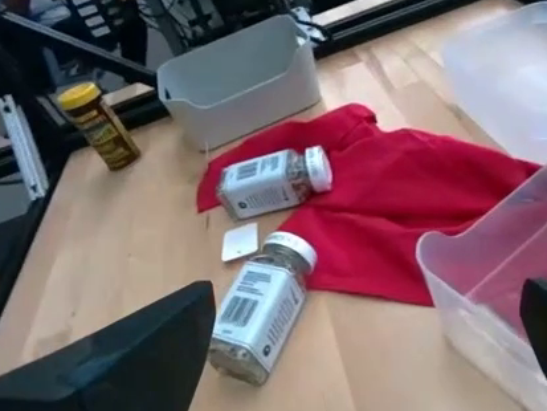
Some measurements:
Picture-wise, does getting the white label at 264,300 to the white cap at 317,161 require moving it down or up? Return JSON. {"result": "up"}
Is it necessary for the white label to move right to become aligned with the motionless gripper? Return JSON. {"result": true}
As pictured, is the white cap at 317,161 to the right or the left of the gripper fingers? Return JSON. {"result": "left"}
